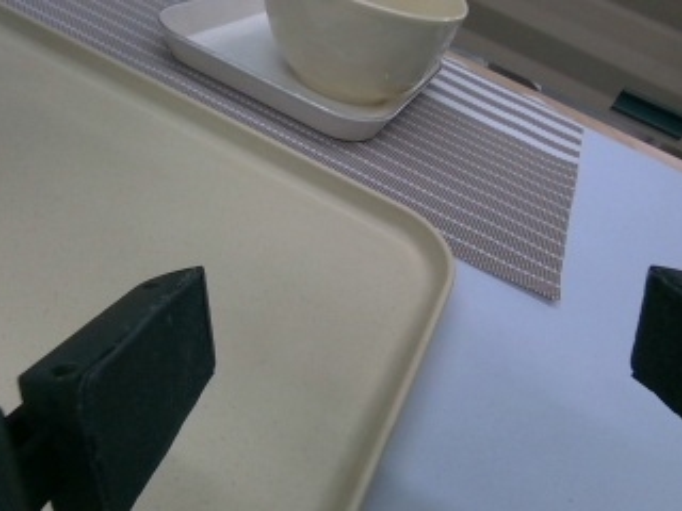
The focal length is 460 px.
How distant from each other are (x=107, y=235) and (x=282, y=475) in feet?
0.343

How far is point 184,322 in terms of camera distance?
0.084 metres

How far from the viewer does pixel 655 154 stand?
1.377 feet

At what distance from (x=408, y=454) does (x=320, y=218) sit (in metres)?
0.103

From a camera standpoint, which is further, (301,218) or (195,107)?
(195,107)

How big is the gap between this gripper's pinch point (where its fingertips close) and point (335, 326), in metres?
0.060

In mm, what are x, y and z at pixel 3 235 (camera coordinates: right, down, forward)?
(-110, -7, 162)

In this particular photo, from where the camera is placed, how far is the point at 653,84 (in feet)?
3.749

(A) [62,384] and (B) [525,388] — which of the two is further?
(B) [525,388]

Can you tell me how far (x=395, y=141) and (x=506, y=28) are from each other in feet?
3.998

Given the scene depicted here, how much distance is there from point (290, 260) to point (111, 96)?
0.417 feet

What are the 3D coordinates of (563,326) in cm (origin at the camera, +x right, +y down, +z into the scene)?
(9.7, 3.1, 19.5)

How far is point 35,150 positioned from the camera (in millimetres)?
193

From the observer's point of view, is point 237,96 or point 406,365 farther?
point 237,96

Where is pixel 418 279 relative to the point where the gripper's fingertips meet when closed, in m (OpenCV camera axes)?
(0.013, 0.004, 0.078)

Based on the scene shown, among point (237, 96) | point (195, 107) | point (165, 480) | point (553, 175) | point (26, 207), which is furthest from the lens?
point (553, 175)

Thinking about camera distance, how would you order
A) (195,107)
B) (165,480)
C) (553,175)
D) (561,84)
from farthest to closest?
(561,84) > (553,175) > (195,107) > (165,480)

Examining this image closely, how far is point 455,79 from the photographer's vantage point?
14.09 inches

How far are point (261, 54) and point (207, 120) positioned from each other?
0.334 feet

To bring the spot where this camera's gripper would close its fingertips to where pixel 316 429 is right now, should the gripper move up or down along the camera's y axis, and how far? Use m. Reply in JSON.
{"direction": "down", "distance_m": 0.045}

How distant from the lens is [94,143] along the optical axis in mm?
204

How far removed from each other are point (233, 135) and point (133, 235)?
71mm

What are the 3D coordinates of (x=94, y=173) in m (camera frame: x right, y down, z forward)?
(-0.096, -0.032, 0.191)

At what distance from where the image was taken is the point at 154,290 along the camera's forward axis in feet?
0.274

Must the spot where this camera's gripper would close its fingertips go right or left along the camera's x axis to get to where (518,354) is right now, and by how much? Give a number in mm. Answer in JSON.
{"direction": "right", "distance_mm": 52}

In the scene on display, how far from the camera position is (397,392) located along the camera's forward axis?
0.139 m

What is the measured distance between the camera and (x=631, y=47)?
1.125 metres
